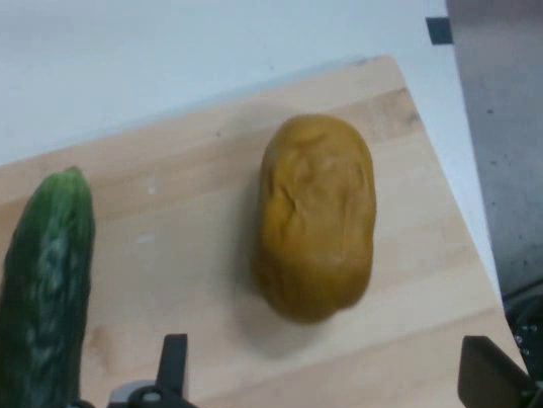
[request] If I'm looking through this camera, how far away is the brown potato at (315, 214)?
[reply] 25.8 cm, roughly.
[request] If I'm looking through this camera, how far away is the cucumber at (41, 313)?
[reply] 25.2 cm, roughly.
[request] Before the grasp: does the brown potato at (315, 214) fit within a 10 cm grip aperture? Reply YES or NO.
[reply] YES
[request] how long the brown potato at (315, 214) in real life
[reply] That's around 9.6 cm.
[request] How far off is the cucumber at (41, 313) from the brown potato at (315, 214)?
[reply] That's roughly 12.1 cm.
